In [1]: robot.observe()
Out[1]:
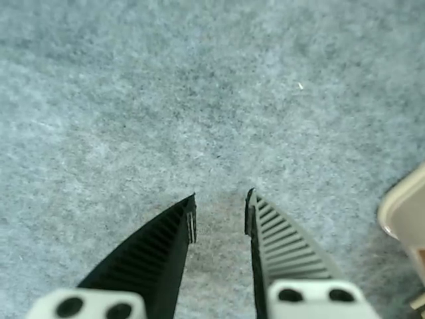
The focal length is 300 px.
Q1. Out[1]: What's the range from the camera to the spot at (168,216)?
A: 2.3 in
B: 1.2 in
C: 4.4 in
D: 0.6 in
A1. C

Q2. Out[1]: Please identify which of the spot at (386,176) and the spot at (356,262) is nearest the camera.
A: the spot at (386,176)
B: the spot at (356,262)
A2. A

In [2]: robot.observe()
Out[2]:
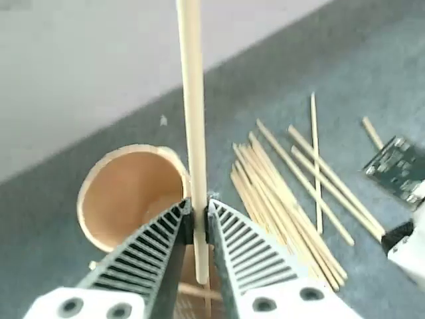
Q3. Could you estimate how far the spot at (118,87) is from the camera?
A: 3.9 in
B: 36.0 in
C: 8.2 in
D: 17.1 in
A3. D

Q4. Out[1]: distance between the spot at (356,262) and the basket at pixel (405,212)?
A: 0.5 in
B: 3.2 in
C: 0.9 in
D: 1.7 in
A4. D

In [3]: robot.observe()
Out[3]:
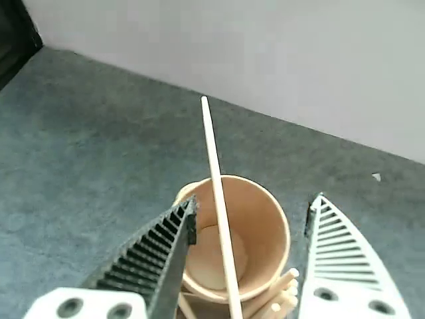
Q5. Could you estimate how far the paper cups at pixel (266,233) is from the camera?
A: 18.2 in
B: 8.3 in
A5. B

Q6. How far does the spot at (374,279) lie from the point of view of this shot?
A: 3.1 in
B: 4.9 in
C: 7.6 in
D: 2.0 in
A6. A

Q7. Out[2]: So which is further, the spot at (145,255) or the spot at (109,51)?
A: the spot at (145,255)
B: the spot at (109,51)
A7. B

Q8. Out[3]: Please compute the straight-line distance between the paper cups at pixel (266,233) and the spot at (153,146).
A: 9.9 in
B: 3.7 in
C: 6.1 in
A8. A

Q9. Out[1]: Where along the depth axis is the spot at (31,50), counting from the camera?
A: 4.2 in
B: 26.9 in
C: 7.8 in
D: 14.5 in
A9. A

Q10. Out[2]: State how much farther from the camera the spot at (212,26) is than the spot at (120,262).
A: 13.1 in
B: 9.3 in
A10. A

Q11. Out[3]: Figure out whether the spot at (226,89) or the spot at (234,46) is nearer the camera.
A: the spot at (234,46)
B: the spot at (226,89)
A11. A

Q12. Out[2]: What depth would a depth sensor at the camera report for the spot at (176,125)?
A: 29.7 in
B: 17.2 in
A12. B

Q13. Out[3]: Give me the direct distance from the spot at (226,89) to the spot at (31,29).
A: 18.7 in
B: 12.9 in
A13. B

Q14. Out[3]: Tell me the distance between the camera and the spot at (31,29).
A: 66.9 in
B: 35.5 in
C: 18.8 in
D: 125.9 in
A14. C

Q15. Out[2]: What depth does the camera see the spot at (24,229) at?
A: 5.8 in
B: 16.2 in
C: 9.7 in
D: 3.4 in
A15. B

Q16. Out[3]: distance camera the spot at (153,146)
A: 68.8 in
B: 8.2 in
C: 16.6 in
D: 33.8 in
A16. C

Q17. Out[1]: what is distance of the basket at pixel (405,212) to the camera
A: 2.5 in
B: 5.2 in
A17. B

